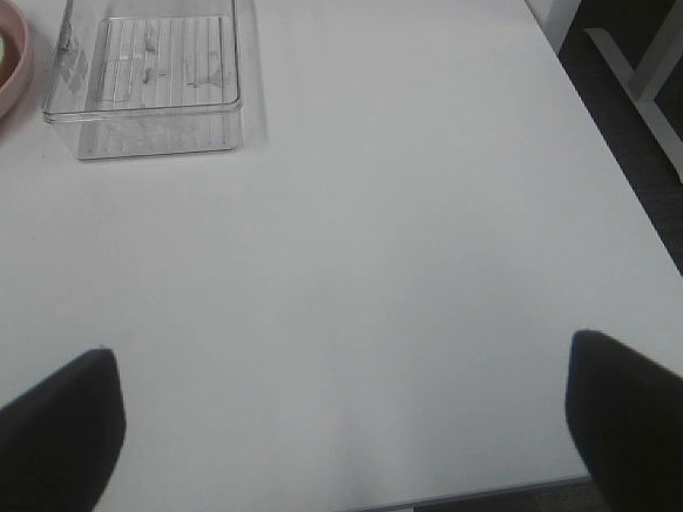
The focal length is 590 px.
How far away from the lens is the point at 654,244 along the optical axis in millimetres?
413

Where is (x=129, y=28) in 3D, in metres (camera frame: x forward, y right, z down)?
(0.514, -0.188, -0.201)

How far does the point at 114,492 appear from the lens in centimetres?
31.1

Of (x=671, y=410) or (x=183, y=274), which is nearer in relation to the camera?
(x=671, y=410)

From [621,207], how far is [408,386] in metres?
0.21

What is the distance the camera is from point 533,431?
13.35 inches

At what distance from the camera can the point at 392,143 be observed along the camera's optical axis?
45.3cm

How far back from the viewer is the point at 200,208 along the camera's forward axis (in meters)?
0.41

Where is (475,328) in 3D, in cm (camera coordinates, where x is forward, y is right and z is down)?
(37.1, 8.4, 4.5)

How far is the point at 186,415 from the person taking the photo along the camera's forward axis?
1.096 ft

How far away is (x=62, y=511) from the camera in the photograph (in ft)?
0.32

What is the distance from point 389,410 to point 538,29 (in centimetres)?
38.9

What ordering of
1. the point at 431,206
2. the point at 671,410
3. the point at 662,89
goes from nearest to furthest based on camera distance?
the point at 671,410, the point at 431,206, the point at 662,89

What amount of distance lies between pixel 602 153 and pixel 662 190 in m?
1.02

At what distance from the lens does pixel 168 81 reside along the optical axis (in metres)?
0.48

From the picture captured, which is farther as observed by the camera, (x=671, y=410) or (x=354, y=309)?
(x=354, y=309)

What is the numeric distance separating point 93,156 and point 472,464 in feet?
1.08

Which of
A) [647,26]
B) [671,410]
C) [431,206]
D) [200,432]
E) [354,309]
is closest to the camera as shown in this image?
[671,410]

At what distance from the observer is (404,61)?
50.7cm

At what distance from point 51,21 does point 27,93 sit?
9.4cm

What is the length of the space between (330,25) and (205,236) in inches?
9.88

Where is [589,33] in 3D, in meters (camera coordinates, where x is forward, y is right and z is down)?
(1.621, 0.688, -0.617)

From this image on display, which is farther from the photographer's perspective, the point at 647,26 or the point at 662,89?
the point at 647,26
